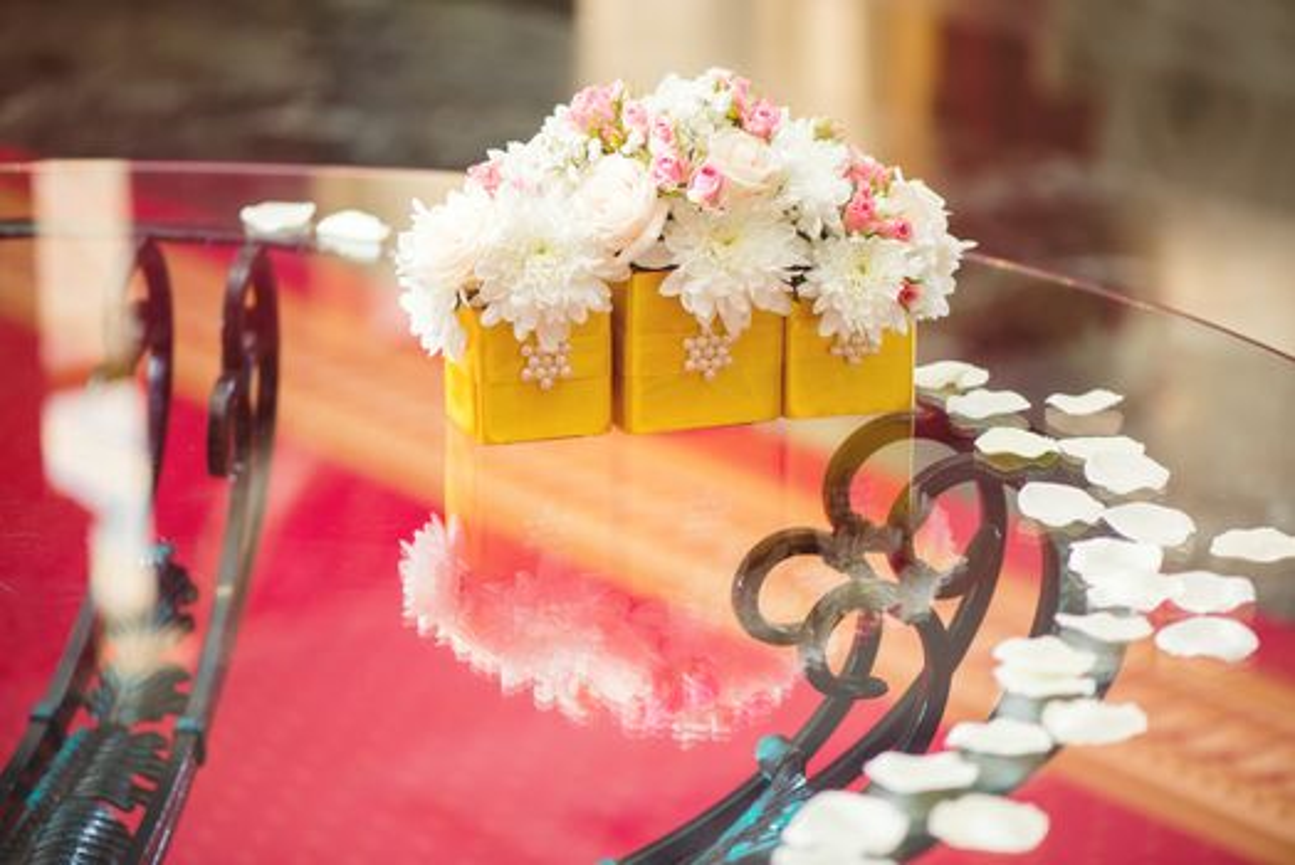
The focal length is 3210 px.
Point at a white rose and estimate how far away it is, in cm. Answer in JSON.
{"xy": [619, 208], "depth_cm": 157.1}
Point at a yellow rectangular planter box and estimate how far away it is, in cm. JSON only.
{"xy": [666, 364], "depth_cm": 163.0}
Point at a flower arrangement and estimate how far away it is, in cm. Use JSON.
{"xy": [680, 223], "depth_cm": 159.0}
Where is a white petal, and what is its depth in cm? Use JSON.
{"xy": [846, 824], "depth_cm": 127.5}
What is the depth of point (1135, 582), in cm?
147.7
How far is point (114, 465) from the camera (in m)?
1.625
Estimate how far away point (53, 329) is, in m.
1.847
